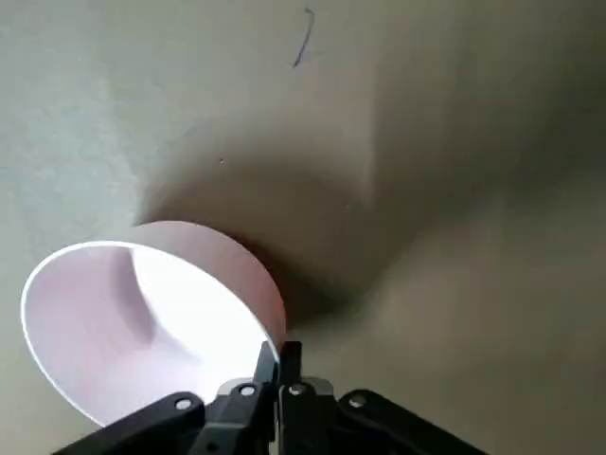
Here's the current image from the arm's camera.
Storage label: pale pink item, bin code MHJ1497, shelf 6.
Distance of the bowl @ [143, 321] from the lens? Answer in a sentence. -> It's roughly 7.8 in from the lens.
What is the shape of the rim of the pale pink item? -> The rim is round.
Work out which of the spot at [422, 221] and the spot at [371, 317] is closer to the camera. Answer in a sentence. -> The spot at [422, 221] sits closer.
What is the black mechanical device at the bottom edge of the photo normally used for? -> It is normally used for grasping and holding objects.
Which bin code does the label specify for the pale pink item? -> Bin code MHJ1497
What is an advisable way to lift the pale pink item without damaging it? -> Hold its side gently but securely.
